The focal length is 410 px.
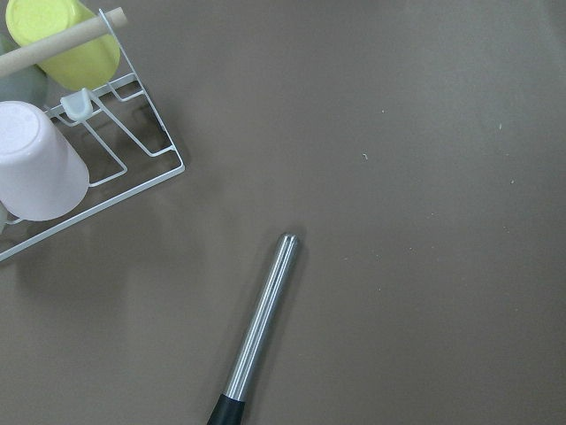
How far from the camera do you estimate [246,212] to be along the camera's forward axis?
46.0 cm

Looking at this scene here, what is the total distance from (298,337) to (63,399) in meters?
0.239

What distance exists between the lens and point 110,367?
0.411 metres

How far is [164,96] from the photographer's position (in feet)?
1.601

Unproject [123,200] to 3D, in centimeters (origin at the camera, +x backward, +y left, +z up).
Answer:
(-45.4, 17.7, 1.6)

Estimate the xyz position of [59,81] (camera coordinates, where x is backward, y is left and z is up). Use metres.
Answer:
(-0.388, 0.211, 0.126)

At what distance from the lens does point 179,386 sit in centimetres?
41.1

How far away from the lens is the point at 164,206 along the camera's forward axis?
0.455 m

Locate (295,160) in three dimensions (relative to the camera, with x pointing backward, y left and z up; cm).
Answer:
(-47.9, -1.4, 6.3)

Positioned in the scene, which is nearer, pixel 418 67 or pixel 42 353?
pixel 42 353

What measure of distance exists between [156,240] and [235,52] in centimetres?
24.9

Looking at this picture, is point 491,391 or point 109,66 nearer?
point 109,66

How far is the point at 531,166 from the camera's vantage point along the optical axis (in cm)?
49.8

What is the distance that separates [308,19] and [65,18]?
303 mm

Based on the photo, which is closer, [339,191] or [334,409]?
[334,409]

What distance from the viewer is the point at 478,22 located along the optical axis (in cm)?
54.5

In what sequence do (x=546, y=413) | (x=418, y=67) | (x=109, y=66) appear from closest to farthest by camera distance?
(x=109, y=66) < (x=546, y=413) < (x=418, y=67)

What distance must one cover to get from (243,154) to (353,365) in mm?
260

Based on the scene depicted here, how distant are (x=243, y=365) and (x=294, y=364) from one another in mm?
55

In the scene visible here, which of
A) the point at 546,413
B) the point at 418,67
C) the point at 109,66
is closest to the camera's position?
the point at 109,66

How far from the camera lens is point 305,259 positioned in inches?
17.77

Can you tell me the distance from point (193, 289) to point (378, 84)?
33.1 centimetres

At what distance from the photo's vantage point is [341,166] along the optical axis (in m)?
0.481
